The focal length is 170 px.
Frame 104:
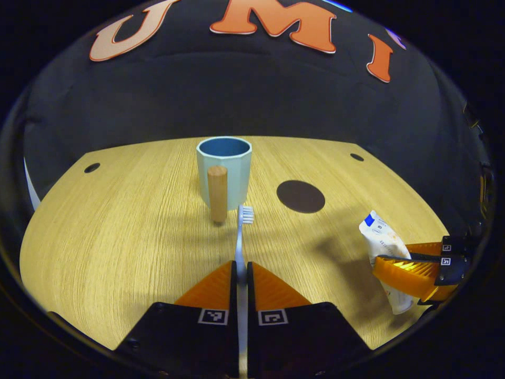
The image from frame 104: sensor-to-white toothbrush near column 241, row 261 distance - 15.0 centimetres
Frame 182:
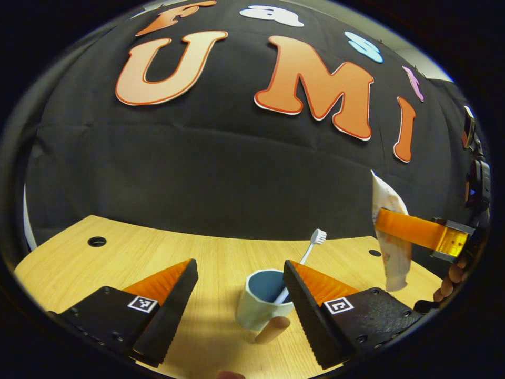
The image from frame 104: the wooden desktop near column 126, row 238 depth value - 22.4 centimetres
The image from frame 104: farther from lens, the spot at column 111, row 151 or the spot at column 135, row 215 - the spot at column 111, row 151
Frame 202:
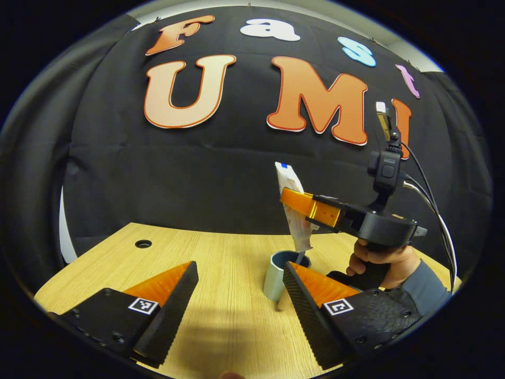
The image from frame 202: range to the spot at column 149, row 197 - 52.8 centimetres
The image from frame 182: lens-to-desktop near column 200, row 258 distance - 35.3 centimetres
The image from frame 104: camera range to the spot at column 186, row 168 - 37.6 centimetres
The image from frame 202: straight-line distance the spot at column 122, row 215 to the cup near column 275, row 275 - 64.6 centimetres
